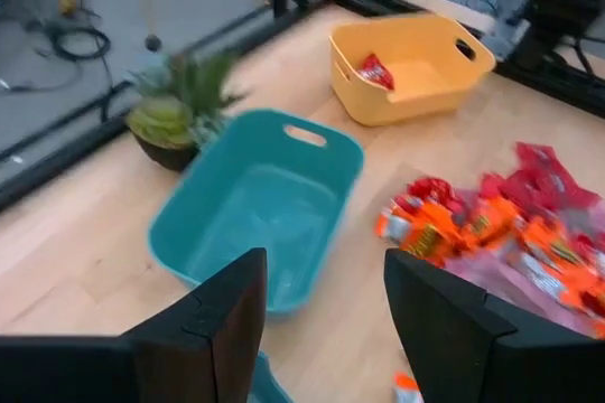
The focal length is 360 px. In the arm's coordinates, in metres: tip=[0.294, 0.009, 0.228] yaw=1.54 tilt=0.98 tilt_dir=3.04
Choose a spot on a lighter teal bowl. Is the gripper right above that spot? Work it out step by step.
Lighter teal bowl: pixel (258, 213)
Spot straight below the gripper: (283, 385)
Error right in the image ~ -0.028 m
Error up in the image ~ 0.181 m
Image right, in the arm's axes = (cos(yaw), sin(yaw)) = (cos(1.54), sin(1.54)) = (0.031, 1.000)
Image up, in the arm's axes = (-sin(yaw), cos(yaw)) = (-1.000, 0.031)
Move = error right * image right + error up * image up = -0.028 * (0.031, 1.000) + 0.181 * (-1.000, 0.031) = (-0.182, -0.022) m
Target = tip + move = (0.294, 0.009) + (-0.182, -0.022) = (0.112, -0.013) m
Length of the move = sqrt((-0.182)**2 + (-0.022)**2) = 0.183 m
Lined up (within 0.02 m)? 0.183 >= 0.02, so no
